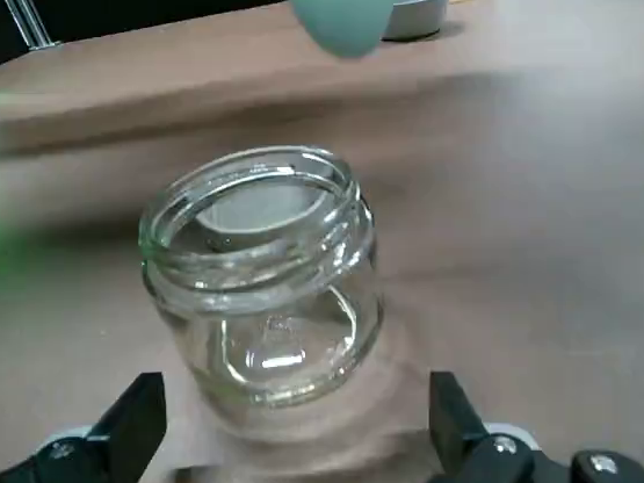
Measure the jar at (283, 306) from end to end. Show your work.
Physical span ≈ 10.2 cm
Endpoints: (218, 160), (323, 393)
Span in pixels = √((323 - 218)² + (393 - 160)²) = 256 px
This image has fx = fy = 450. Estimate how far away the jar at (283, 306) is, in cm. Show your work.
Distance from the camera = focal length · physical span / span in pixels = 450 · 10.2 / 256 = 17.9 cm
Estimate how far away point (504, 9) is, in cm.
65.5
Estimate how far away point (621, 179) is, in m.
0.247
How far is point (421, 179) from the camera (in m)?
0.283
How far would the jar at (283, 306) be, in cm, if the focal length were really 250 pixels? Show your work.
Distance from the camera = focal length · physical span / span in pixels = 250 · 10.2 / 256 = 10.0 cm
